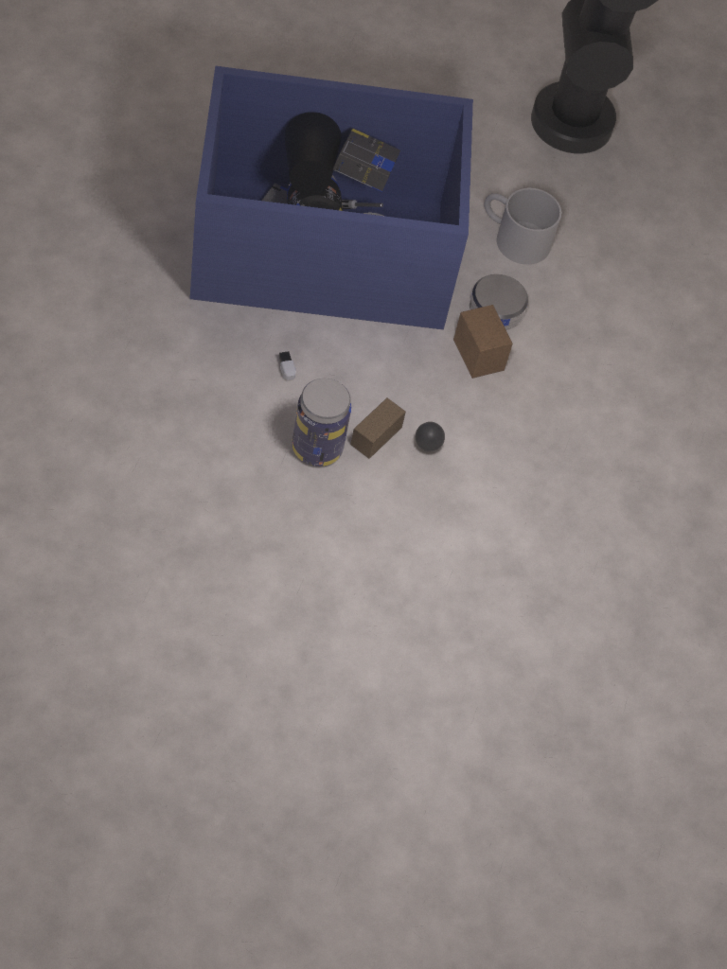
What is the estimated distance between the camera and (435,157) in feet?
8.877

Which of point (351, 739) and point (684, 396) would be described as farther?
point (684, 396)

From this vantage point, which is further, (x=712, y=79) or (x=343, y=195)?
(x=712, y=79)

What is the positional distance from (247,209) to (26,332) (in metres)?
0.378

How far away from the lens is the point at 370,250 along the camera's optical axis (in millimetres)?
2518

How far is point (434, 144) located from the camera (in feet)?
8.798

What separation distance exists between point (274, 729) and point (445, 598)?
305 millimetres

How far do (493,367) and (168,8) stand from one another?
870 mm

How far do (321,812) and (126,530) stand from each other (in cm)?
47.6

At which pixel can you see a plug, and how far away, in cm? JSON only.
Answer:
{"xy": [287, 366], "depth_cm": 257.0}

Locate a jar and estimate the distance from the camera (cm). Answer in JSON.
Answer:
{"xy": [321, 422], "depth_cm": 241.2}

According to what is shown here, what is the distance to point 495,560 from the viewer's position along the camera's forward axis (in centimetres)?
245.7

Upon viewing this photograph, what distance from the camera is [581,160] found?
2.881 metres

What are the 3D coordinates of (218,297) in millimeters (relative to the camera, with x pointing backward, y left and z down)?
(-2628, 214, -276)

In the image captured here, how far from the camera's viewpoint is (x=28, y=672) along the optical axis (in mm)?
2284

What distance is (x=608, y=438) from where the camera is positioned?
2591mm

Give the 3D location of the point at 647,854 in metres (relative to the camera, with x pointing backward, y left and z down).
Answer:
(-2.253, -0.358, 0.467)

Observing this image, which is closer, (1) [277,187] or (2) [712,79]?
(1) [277,187]

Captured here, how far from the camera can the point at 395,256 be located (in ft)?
8.290
